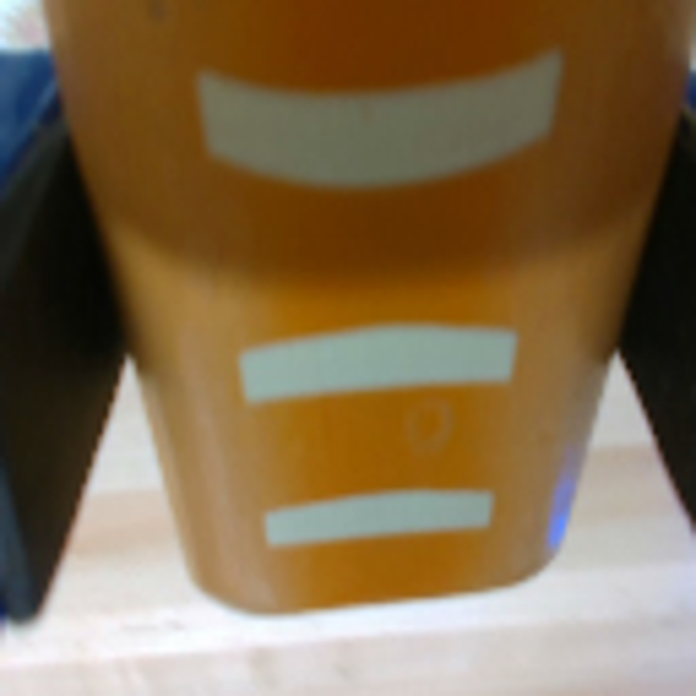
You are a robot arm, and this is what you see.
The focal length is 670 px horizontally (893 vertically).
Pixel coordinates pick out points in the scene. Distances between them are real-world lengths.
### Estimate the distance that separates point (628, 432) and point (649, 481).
I'd say 0.031 m.

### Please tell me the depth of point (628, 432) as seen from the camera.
It's 0.333 m away.

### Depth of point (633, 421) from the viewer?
The camera is 0.332 m from point (633, 421).

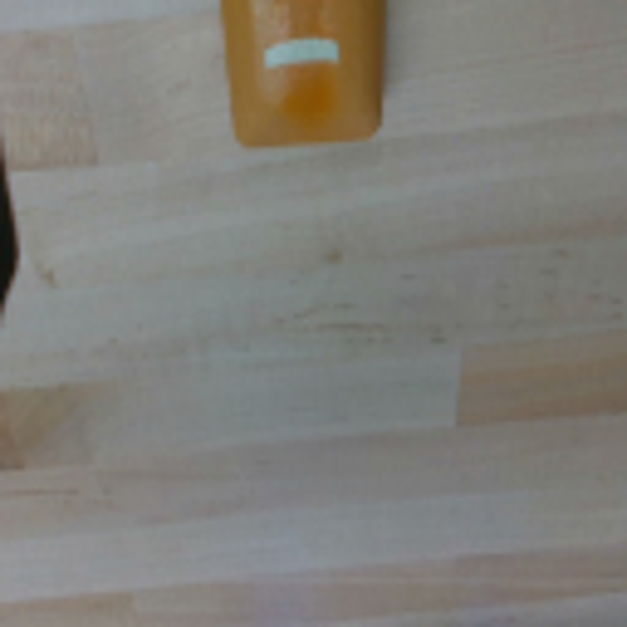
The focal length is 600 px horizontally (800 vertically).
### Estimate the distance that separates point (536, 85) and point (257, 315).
I'd say 0.119 m.

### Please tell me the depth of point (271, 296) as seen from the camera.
It's 0.238 m away.

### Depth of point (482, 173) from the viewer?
The camera is 0.216 m from point (482, 173).

